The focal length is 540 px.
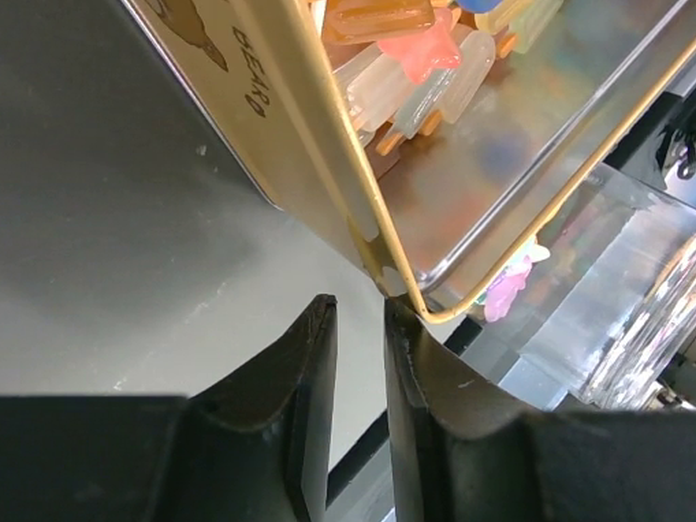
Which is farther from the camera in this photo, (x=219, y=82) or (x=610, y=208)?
(x=610, y=208)

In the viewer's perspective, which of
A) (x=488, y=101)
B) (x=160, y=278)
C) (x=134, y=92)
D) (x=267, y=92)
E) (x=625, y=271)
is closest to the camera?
(x=267, y=92)

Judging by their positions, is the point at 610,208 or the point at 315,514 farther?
the point at 610,208

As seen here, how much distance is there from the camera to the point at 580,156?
0.147 metres

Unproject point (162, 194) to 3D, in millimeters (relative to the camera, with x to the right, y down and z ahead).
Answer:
(-43, -15, 122)

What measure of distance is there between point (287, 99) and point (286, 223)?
0.083 metres

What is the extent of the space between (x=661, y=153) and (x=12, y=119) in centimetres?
46.9

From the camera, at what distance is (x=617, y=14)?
0.536ft

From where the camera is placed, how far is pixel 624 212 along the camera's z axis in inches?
7.87

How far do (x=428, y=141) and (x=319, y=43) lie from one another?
0.104m

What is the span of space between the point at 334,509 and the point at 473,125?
270mm

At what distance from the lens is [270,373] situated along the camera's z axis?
90 mm

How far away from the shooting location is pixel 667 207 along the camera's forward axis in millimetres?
193

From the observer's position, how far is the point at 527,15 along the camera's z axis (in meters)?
0.158

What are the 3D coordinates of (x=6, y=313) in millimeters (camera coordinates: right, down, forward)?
(-71, 11, 112)

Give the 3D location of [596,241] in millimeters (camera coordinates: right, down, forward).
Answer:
(95, -8, 202)

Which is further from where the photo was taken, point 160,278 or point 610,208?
point 610,208

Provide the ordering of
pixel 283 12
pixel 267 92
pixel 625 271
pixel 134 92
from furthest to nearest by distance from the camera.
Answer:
1. pixel 625 271
2. pixel 134 92
3. pixel 267 92
4. pixel 283 12

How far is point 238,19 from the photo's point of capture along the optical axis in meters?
0.067

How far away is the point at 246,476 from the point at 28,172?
0.257 ft

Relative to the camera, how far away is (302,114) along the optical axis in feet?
0.256

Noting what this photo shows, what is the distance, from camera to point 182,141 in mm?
118
